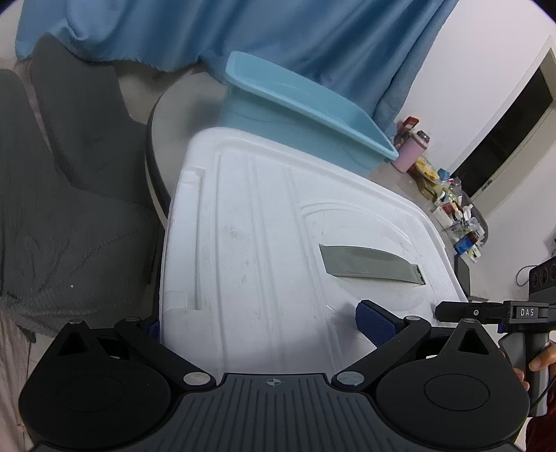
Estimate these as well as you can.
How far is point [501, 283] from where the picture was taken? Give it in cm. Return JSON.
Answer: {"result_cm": 144.1}
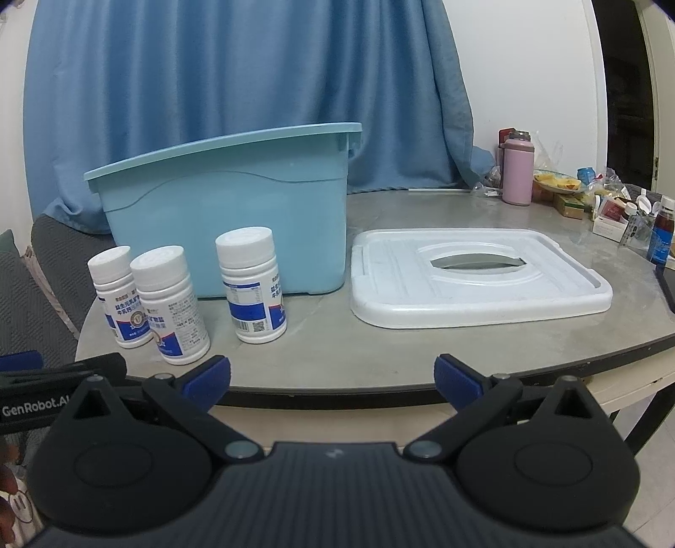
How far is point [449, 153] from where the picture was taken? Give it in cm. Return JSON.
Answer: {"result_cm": 81.0}
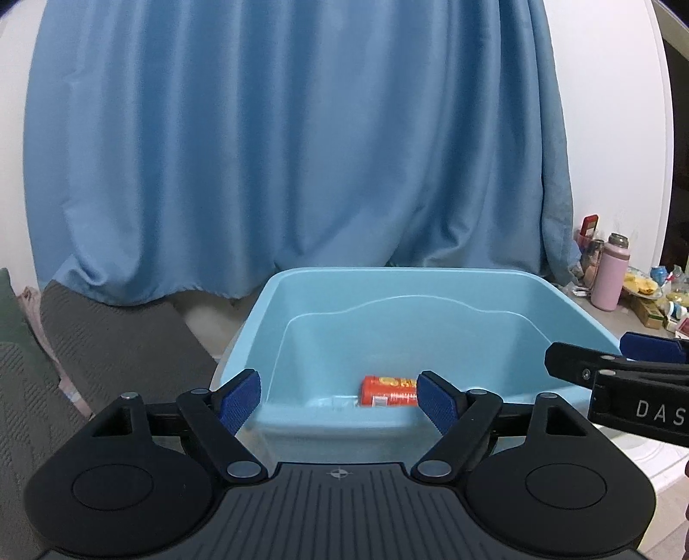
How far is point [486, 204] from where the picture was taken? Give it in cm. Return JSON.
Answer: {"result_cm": 74.0}
